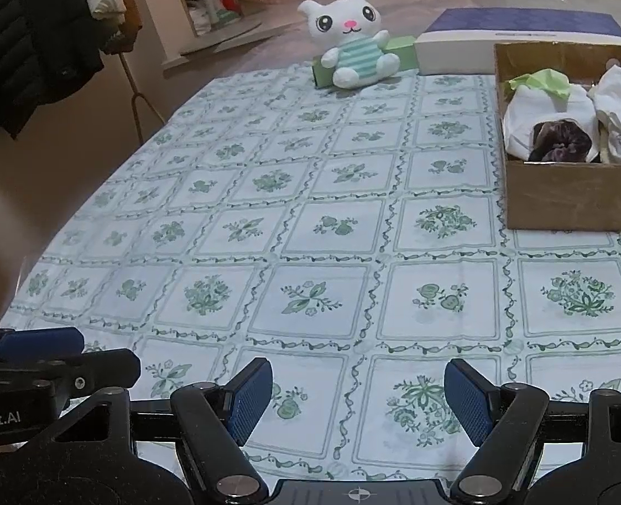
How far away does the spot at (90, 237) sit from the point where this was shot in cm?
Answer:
51.8
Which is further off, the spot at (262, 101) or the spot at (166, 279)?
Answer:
spot at (262, 101)
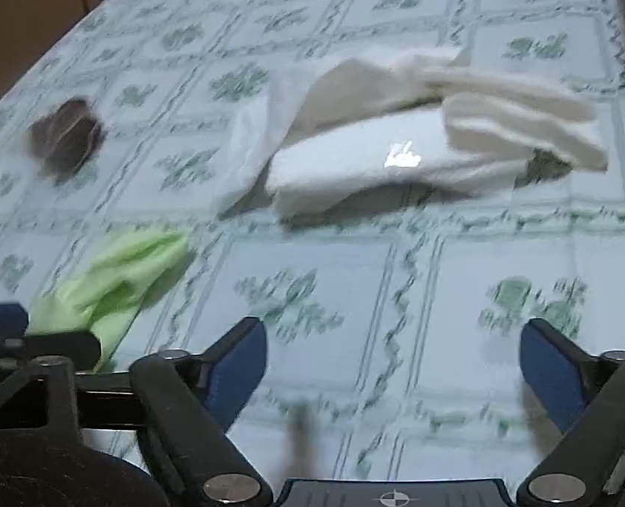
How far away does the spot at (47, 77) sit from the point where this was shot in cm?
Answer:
52.3
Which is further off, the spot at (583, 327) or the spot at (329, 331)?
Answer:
spot at (329, 331)
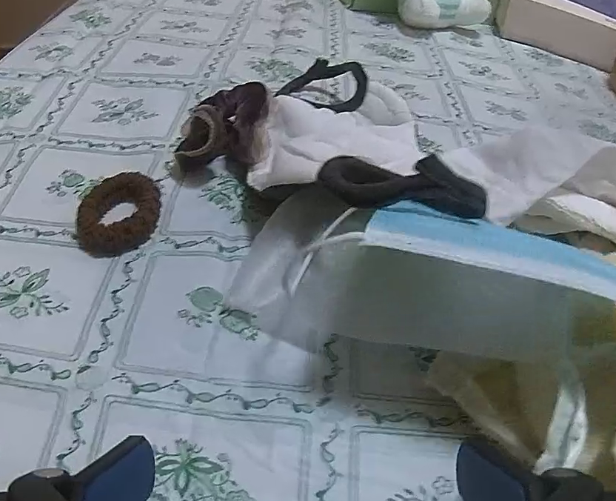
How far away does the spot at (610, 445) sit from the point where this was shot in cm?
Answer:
17.1
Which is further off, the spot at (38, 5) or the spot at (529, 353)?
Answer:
spot at (38, 5)
